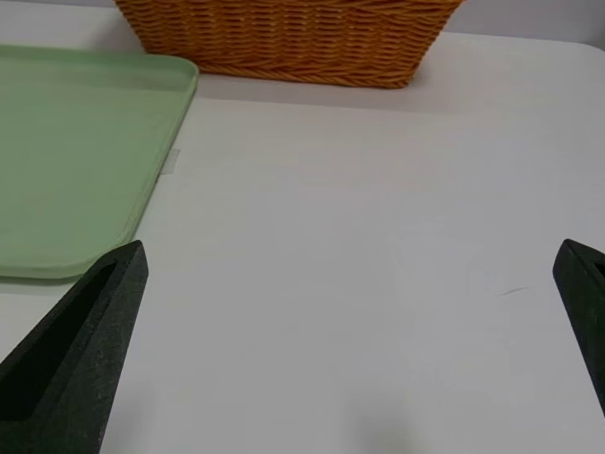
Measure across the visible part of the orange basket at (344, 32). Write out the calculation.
Actual span ≈ 23.8 cm
Opposite edges: (136, 34), (437, 34)
Span in the image = 437 - 136 = 301 px
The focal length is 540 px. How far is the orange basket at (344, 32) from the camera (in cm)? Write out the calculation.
Distance from the camera = focal length · actual span / span in the image = 540 · 23.8 / 301 = 42.7 cm
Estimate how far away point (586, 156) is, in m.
0.39
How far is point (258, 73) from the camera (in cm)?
44.4
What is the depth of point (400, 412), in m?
0.21
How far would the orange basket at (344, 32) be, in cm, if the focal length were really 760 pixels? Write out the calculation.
Distance from the camera = focal length · actual span / span in the image = 760 · 23.8 / 301 = 60.1 cm
